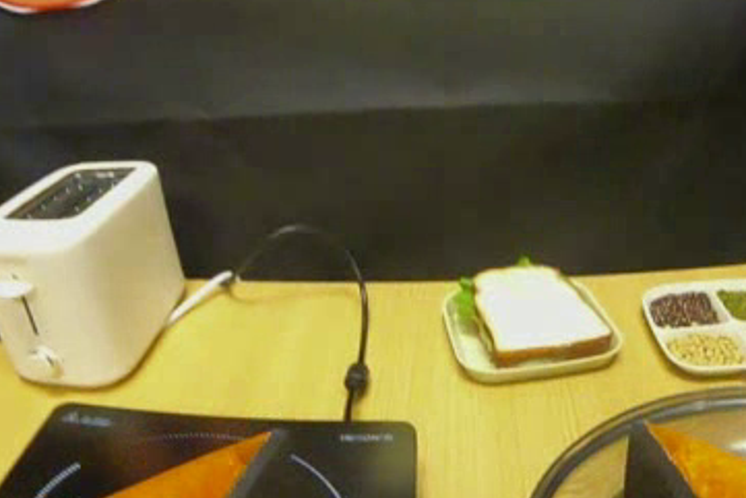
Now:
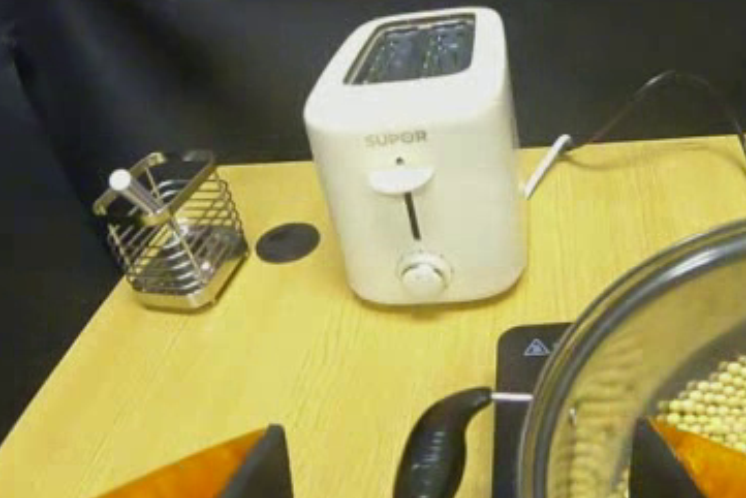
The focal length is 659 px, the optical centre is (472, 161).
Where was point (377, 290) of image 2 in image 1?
[21, 368]
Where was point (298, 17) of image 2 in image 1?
[43, 153]
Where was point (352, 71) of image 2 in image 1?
[25, 206]
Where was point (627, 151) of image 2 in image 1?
[278, 290]
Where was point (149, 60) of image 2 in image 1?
out of view
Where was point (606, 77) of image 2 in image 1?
[281, 220]
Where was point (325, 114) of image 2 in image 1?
out of view
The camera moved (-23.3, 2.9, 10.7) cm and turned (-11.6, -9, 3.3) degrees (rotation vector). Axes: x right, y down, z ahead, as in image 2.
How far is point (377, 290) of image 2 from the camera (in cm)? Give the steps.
Match in image 1: (21, 368)
Lens distortion: too large to triangulate
Depth ~ 40.8 cm
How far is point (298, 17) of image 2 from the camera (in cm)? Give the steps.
Match in image 1: (43, 153)
Lens distortion: too large to triangulate
Depth ~ 60.8 cm
